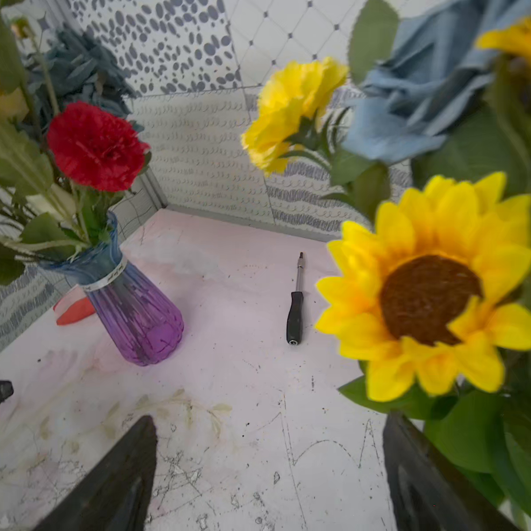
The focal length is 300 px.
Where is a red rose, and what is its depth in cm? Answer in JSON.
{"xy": [97, 148], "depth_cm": 23.5}
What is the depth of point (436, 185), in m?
0.10
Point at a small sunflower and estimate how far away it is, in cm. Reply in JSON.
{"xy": [421, 314], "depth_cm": 10.2}
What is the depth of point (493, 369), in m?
0.08
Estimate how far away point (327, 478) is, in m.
0.32
